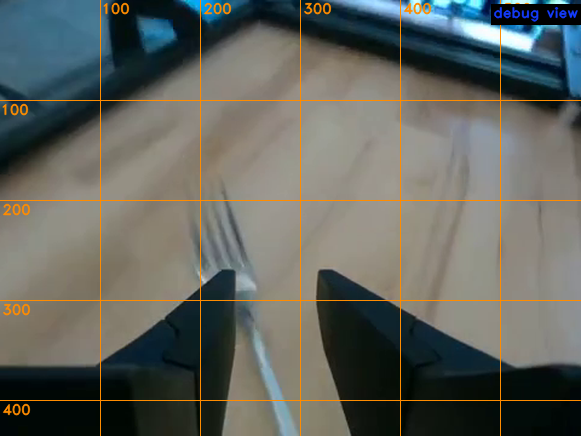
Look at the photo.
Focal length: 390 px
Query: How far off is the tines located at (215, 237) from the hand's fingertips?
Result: 4.4 inches
